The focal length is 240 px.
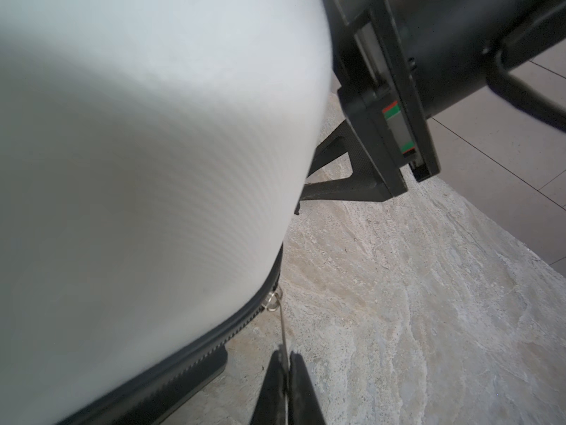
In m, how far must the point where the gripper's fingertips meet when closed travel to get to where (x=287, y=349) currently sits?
0.108

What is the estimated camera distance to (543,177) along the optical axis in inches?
15.16

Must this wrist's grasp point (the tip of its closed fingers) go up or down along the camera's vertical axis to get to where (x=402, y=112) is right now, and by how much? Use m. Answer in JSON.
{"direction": "up", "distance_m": 0.094}

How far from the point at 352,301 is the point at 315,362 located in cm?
6.8

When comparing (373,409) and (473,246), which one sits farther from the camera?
(473,246)

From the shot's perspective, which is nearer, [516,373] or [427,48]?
[427,48]

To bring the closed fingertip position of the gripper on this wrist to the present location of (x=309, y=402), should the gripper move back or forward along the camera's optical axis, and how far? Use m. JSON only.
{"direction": "back", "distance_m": 0.029}

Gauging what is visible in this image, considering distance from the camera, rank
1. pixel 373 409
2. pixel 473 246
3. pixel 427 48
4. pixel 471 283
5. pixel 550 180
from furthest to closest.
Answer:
pixel 550 180 → pixel 473 246 → pixel 471 283 → pixel 373 409 → pixel 427 48

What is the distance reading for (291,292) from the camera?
0.220m

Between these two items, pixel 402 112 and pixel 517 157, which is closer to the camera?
pixel 402 112

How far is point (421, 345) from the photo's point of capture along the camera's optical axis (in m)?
0.219

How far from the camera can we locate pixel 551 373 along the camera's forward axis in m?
0.234

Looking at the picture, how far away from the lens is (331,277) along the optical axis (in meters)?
0.241

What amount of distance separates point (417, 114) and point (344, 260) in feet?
0.595

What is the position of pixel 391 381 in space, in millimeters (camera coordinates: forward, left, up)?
(193, -91, -133)

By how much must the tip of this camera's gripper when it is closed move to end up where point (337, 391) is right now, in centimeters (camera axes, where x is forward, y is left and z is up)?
(8.7, -4.3, -7.5)

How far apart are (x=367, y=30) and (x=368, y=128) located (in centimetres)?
3.3

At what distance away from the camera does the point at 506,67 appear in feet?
0.316

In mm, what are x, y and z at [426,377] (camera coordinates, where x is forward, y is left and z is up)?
(202, -126, -136)

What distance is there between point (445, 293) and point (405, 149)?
0.223 m

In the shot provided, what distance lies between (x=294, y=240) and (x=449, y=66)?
190 mm

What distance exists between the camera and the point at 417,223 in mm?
329

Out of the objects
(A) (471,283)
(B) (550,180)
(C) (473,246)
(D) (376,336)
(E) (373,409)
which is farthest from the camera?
(B) (550,180)

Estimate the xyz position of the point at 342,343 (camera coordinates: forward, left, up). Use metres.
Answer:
(0.203, -0.052, -0.107)

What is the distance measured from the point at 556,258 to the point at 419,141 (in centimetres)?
48.2

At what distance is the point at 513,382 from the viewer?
218mm

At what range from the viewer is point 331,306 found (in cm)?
22.1
